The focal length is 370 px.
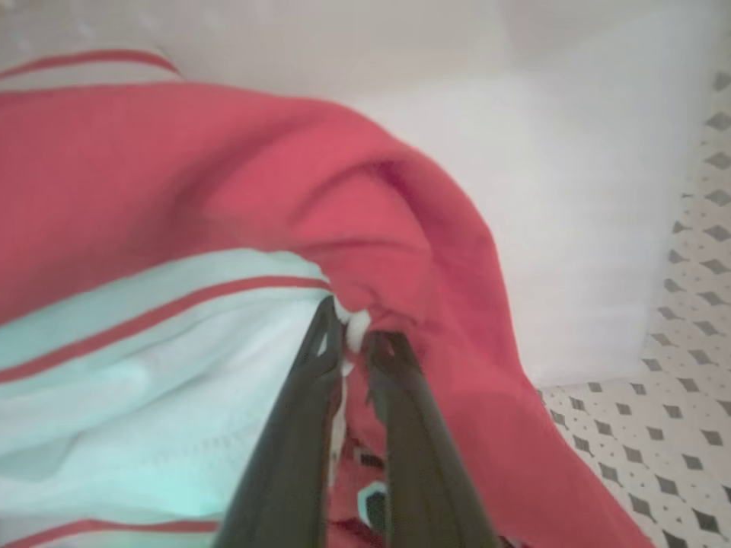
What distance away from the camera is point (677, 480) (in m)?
0.15

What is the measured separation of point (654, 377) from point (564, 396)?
0.142 feet

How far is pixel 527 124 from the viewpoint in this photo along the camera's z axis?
13.0 cm

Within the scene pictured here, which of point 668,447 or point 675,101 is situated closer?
point 675,101

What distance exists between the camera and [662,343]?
159mm

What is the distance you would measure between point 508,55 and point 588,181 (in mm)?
57

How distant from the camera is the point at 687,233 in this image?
0.13m

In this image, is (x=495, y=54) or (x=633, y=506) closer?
(x=495, y=54)

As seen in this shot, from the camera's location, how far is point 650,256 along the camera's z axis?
0.15m

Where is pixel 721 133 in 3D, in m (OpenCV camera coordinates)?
(0.112, -0.044, 0.110)

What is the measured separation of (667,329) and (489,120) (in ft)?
0.39

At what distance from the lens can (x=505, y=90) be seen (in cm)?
12.4

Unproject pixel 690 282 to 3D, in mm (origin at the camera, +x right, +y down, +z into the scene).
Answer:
(125, 4, 139)

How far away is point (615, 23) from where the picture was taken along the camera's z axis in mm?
107

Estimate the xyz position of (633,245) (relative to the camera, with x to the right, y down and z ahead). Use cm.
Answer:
(11.2, -1.2, 15.3)

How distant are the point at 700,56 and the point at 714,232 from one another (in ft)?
0.20

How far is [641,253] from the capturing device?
15.3cm

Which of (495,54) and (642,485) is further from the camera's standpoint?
(642,485)

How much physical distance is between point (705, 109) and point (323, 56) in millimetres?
121

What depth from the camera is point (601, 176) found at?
138 mm

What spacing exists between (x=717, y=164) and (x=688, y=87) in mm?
27
